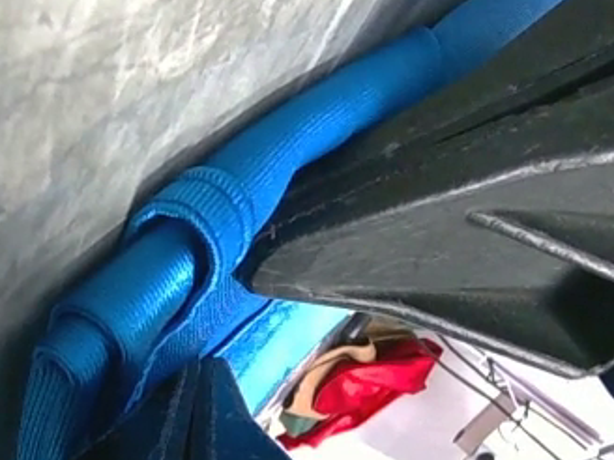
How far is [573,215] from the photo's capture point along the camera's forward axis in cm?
12.5

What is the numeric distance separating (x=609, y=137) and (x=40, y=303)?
7.9cm

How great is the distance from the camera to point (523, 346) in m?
0.140

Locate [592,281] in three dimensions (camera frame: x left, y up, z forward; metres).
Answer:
(-0.054, -0.010, 0.146)

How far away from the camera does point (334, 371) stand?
41.18 inches

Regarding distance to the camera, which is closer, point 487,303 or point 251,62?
point 251,62

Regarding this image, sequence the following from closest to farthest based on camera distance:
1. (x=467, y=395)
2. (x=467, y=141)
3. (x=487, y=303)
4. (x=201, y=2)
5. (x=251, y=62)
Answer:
(x=201, y=2)
(x=251, y=62)
(x=467, y=141)
(x=487, y=303)
(x=467, y=395)

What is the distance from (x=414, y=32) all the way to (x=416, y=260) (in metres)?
0.048

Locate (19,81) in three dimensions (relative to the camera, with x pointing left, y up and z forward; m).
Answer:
(0.020, 0.010, 0.050)

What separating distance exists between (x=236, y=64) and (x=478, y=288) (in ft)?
0.232

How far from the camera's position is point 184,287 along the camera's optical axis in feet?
0.277

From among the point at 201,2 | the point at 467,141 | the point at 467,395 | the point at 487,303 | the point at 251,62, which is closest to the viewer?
the point at 201,2

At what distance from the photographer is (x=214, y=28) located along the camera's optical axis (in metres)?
0.072

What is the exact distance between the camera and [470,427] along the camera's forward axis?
3.680 ft

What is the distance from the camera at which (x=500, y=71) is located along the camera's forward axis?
0.376 feet

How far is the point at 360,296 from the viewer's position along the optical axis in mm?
123

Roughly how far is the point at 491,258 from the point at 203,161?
0.190 feet

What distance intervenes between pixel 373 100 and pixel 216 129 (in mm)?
37

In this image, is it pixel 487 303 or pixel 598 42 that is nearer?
pixel 598 42

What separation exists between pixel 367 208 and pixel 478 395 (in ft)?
3.482

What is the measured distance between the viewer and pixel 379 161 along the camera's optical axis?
109 millimetres

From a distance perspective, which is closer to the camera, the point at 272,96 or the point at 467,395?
the point at 272,96

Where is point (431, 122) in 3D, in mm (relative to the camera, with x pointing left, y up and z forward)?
(-18, 16, 111)
